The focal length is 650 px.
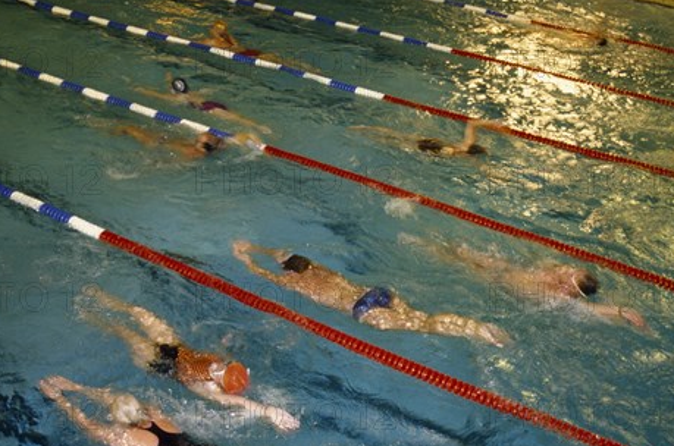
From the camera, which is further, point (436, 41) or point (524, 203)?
point (436, 41)

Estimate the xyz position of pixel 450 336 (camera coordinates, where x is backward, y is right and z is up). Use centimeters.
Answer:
(-378, 66, -66)

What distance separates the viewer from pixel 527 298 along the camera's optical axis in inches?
161

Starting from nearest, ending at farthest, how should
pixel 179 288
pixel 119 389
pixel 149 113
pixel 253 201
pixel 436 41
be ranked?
pixel 119 389
pixel 179 288
pixel 253 201
pixel 149 113
pixel 436 41

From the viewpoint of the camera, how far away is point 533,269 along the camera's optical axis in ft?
14.2

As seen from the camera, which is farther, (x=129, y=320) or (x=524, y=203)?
(x=524, y=203)

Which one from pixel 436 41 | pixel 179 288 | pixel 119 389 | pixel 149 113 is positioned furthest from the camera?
pixel 436 41

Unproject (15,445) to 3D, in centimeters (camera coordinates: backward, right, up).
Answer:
(-310, -152, -105)

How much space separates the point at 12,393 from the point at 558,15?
8.34m

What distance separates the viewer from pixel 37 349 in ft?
11.9

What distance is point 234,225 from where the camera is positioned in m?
4.72

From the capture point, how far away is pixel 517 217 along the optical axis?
16.0ft

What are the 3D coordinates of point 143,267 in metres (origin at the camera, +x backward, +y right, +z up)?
(-4.22, -1.25, -0.29)

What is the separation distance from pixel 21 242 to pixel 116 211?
66cm

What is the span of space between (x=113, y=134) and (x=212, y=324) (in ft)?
8.48

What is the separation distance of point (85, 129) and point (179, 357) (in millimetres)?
3092

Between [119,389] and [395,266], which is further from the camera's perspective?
[395,266]

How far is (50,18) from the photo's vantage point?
7981 millimetres

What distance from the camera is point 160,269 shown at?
4.21m

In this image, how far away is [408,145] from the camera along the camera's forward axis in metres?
5.72

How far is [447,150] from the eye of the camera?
5.62 m

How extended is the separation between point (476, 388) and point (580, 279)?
1.04m

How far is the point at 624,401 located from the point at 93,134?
459 centimetres
